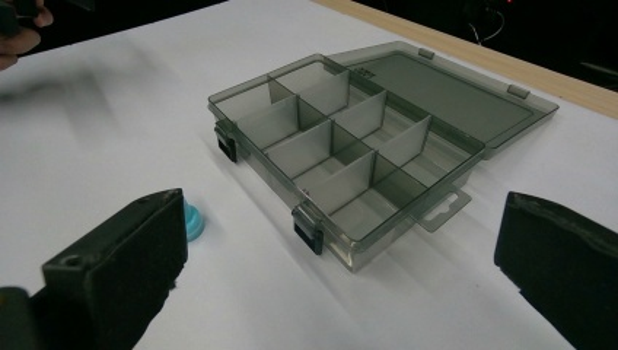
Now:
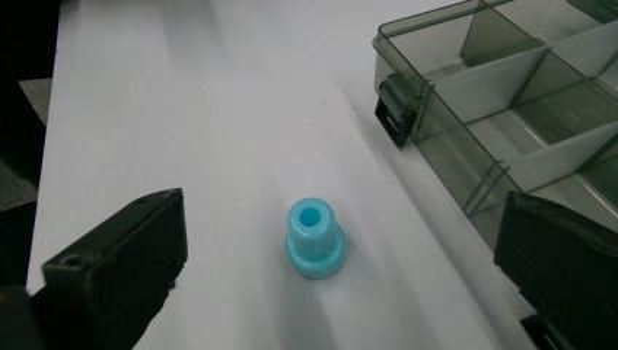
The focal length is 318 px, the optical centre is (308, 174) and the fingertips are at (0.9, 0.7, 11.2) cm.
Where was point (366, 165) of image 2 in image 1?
[216, 177]
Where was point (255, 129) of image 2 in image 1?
[144, 170]
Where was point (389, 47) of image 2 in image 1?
[216, 109]
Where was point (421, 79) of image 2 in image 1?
[229, 121]
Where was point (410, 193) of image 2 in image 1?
[243, 186]
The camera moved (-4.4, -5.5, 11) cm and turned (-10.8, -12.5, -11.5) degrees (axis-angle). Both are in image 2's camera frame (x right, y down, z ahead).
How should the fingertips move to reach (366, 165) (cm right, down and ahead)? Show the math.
In image 1: (216, 177)
Lens distortion: small
Corrected for the turn = (216, 177) rotated by (10.8, 12.5, 11.5) degrees = (294, 106)
Parallax in x = 294 − 366 = -72 px
Pixels from centre = 294 − 308 = -14 px
Depth = (focal length × move right − pixels from centre × move ahead) ÷ parallax = (318 × (-4.4) − (-14) × 11) ÷ (-72) = (-1399.2 − (-154)) ÷ (-72) = -1245.2 ÷ (-72) = 17.3 cm
Right of the camera = (x − centre x) × depth ÷ focal length = (366 − 308) × 17.3 ÷ 318 = 3.2 cm
Down from the camera = (y − centre y) × depth ÷ focal length = (165 − 174) × 17.3 ÷ 318 = -0.5 cm
From the fingertips = (right, down, depth) − fingertips = (3.2, -0.5, 17.3) − (0.9, 0.7, 11.2) = (2.3, -1.2, 6.1) cm
Between the fingers? no
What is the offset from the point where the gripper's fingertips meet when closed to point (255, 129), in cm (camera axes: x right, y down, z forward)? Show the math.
In image 1: (144, 170)
Lens distortion: small
Corrected for the turn = (144, 170) rotated by (10.8, 12.5, 11.5) degrees = (230, 88)
Parallax in y = 88 − 129 = -41 px
Pixels from centre = 88 − 174 = -86 px
Depth = (focal length × move down − pixels from centre × move ahead) ÷ parallax = (318 × (-5.5) − (-86) × 11) ÷ (-41) = (-1749 − (-946)) ÷ (-41) = -803 ÷ (-41) = 19.6 cm
Right of the camera = (x − centre x) × depth ÷ focal length = (255 − 308) × 19.6 ÷ 318 = -3.3 cm
Down from the camera = (y − centre y) × depth ÷ focal length = (129 − 174) × 19.6 ÷ 318 = -2.8 cm
From the fingertips = (right, down, depth) − fingertips = (-3.3, -2.8, 19.6) − (0.9, 0.7, 11.2) = (-4.2, -3.5, 8.4) cm
Between the fingers? no
